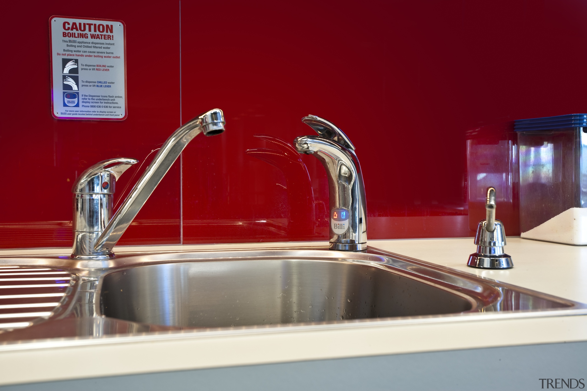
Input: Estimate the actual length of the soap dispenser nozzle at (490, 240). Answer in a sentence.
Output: It comes to about 10.2 cm.
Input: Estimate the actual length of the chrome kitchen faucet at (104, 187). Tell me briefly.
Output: 27.7 cm.
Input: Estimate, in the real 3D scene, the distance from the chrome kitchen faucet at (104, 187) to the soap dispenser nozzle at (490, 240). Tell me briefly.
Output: Around 51.2 cm.
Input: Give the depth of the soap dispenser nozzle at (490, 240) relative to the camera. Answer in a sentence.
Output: It's roughly 83.7 cm from the lens.
